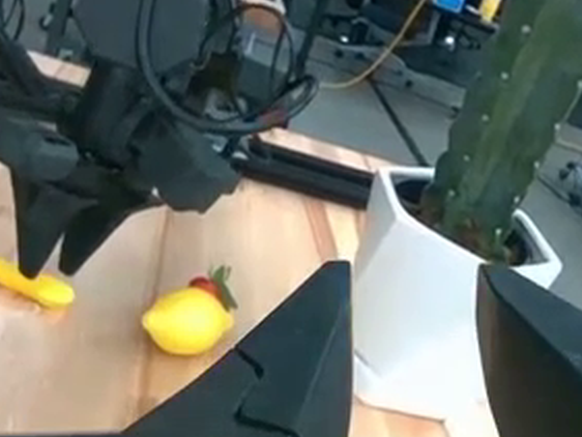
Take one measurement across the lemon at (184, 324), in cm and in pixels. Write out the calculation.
True size ≈ 4.8 cm
Endpoints: (160, 348), (215, 294)
Size in the image = √((215 - 160)² + (348 - 294)²) = 77 px
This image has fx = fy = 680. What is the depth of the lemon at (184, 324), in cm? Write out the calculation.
Depth = focal length × true size / size in the image = 680 × 4.8 / 77 = 42.4 cm
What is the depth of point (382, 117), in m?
4.265
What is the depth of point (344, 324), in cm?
8.4
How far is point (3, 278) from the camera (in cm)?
43.3
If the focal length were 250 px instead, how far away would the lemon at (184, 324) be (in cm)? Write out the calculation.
Depth = focal length × true size / size in the image = 250 × 4.8 / 77 = 15.6 cm
